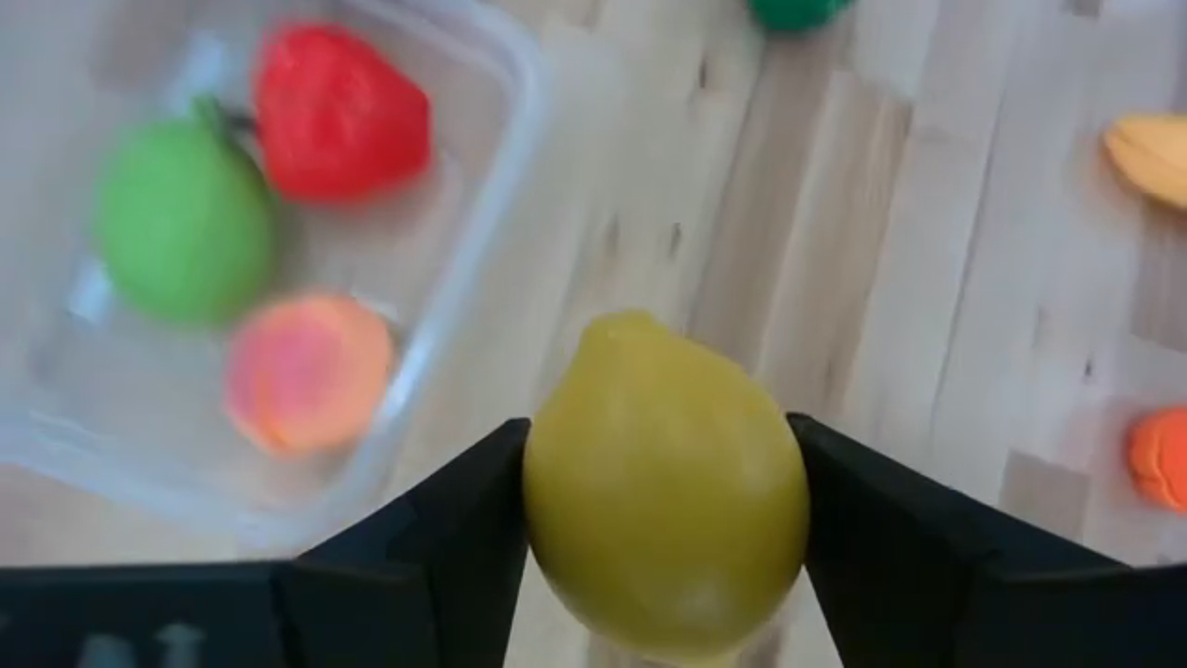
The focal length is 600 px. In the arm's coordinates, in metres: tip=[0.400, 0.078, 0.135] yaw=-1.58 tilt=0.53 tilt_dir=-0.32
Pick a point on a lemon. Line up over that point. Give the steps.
Lemon: at (663, 487)
Going straight down, the gripper lands at: (654, 445)
Error right in the picture ≈ -0.007 m
Error up in the picture ≈ -0.005 m
Picture right, in the arm's axes = (cos(yaw), sin(yaw)) = (cos(-1.58), sin(-1.58)) = (-0.009, -1.000)
Picture up, in the arm's axes = (-sin(yaw), cos(yaw)) = (1.000, -0.009)
Move = error right × picture right + error up × picture up = -0.007 × (-0.009, -1.000) + (-0.005) × (1.000, -0.009) = (-0.005, 0.007) m
New position = tip + move = (0.400, 0.078) + (-0.005, 0.007) = (0.395, 0.085) m
Length of the move = √((-0.005)² + 0.007²) = 0.009 m
Lined up already (within 0.02 m)? 0.009 < 0.02, so yes
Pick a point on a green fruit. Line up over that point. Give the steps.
Green fruit: at (182, 216)
Going straight down, the gripper lands at: (654, 445)
Error right in the picture ≈ -0.125 m
Error up in the picture ≈ 0.068 m
Picture right, in the arm's axes = (cos(yaw), sin(yaw)) = (cos(-1.58), sin(-1.58)) = (-0.009, -1.000)
Picture up, in the arm's axes = (-sin(yaw), cos(yaw)) = (1.000, -0.009)
Move = error right × picture right + error up × picture up = -0.125 × (-0.009, -1.000) + 0.068 × (1.000, -0.009) = (0.069, 0.124) m
New position = tip + move = (0.400, 0.078) + (0.069, 0.124) = (0.469, 0.202) m
Length of the move = √(0.069² + 0.124²) = 0.142 m
Lined up already (within 0.02 m)? 0.142 ≥ 0.02, so no
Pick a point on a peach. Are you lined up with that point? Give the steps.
Peach: at (308, 372)
Going straight down, the gripper lands at: (654, 445)
Error right in the picture ≈ -0.086 m
Error up in the picture ≈ 0.021 m
Picture right, in the arm's axes = (cos(yaw), sin(yaw)) = (cos(-1.58), sin(-1.58)) = (-0.009, -1.000)
Picture up, in the arm's axes = (-sin(yaw), cos(yaw)) = (1.000, -0.009)
Move = error right × picture right + error up × picture up = -0.086 × (-0.009, -1.000) + 0.021 × (1.000, -0.009) = (0.022, 0.086) m
New position = tip + move = (0.400, 0.078) + (0.022, 0.086) = (0.422, 0.164) m
Length of the move = √(0.022² + 0.086²) = 0.089 m
Lined up (within 0.02 m)? 0.089 ≥ 0.02, so no
